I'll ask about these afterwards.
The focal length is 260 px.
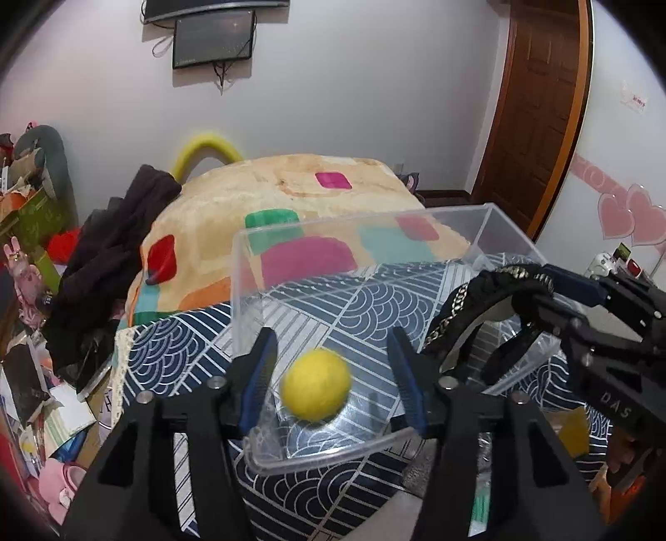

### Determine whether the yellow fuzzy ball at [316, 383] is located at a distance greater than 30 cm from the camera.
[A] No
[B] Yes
A

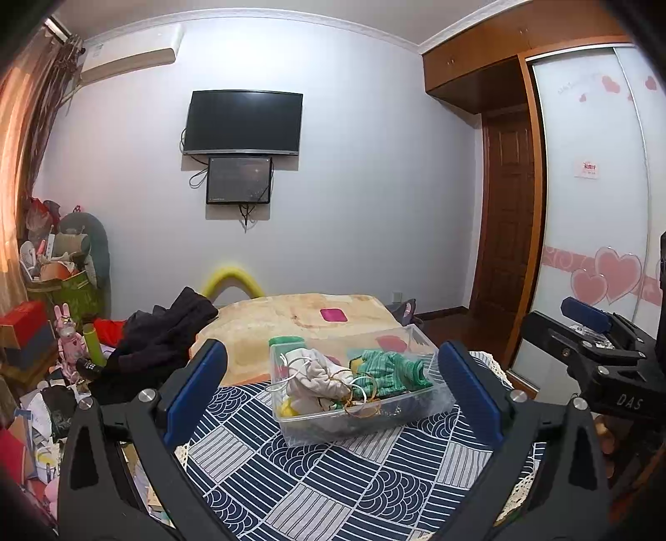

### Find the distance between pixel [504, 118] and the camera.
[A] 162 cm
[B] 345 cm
A

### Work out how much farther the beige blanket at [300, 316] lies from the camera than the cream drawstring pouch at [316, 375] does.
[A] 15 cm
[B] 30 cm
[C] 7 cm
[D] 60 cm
D

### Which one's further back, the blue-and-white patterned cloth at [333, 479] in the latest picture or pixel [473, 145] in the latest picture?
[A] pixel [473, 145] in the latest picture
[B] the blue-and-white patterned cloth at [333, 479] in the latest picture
A

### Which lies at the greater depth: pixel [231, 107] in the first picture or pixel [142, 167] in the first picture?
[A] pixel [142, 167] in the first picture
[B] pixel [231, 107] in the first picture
B

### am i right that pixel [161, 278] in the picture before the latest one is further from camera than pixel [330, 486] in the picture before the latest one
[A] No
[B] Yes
B

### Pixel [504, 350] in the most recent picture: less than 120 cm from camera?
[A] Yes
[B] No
B

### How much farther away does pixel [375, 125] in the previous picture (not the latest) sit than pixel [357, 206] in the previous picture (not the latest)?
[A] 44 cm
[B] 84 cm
B

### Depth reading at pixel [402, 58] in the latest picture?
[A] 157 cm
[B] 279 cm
A

